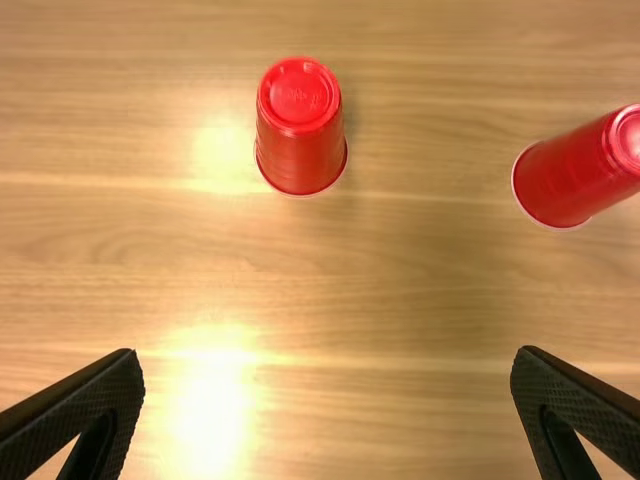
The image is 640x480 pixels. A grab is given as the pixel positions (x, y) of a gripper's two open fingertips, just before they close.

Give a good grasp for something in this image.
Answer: [[247, 126], [353, 125]]

